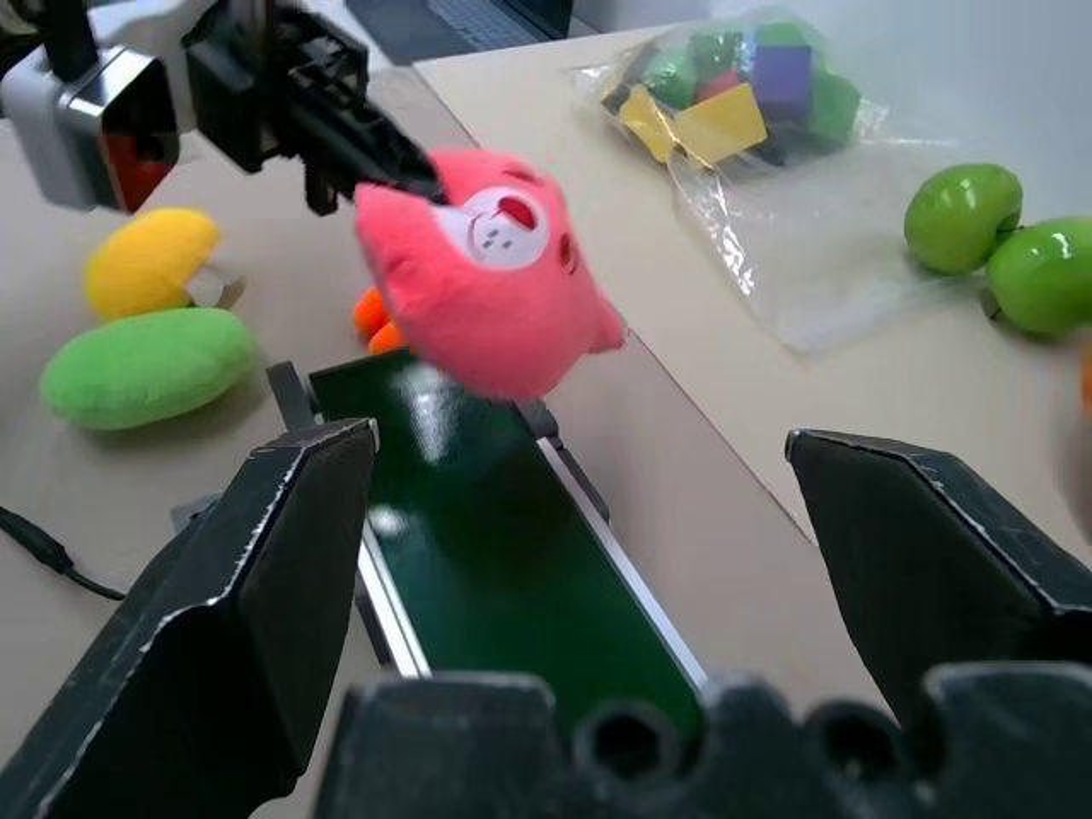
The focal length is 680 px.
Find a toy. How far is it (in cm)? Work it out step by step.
Position in the image: (487, 285)
Opposite edges: (445, 190), (542, 394)
Apparent size = √((542 - 445)² + (394 - 190)²) = 226 px
Physical size ≈ 8.2 cm
Depth = focal length · physical size / apparent size = 680 · 8.2 / 226 = 24.7 cm
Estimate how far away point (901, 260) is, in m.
0.509
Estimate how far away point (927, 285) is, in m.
0.494
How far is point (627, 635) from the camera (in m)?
0.258
